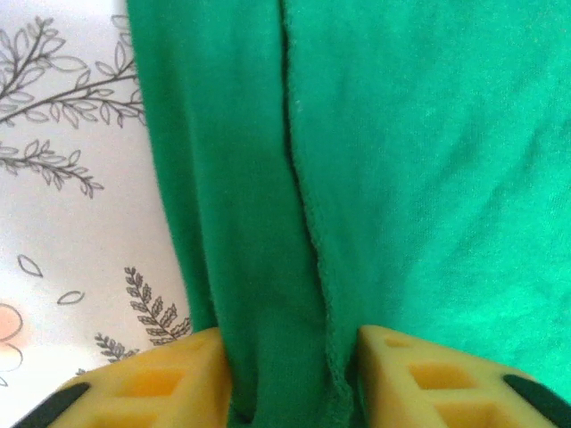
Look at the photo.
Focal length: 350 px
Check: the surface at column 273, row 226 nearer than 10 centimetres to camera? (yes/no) yes
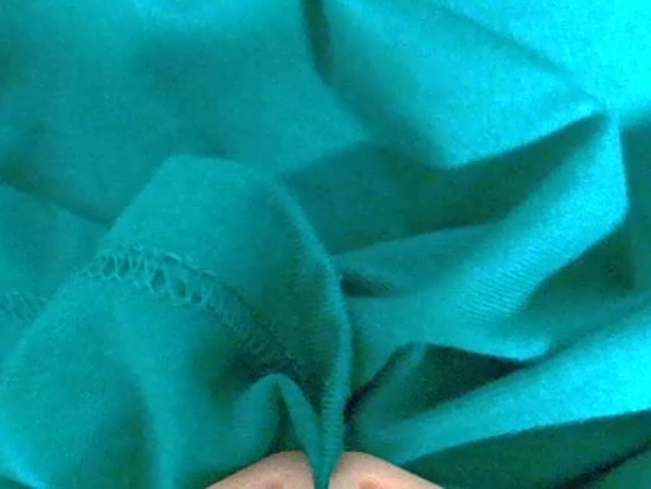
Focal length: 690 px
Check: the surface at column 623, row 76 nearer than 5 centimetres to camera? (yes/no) no
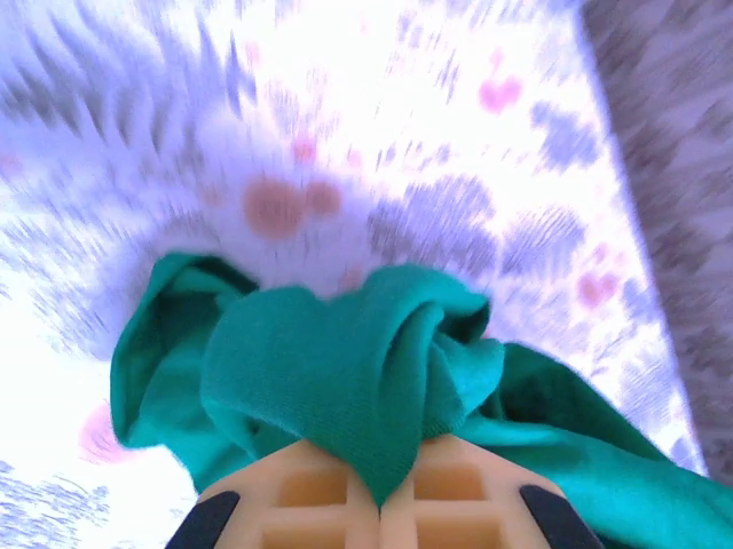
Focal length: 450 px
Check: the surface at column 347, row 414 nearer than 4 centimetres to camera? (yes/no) no
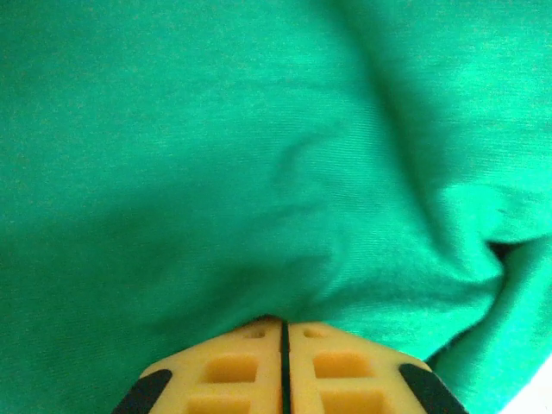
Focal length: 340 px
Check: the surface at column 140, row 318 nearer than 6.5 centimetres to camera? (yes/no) no
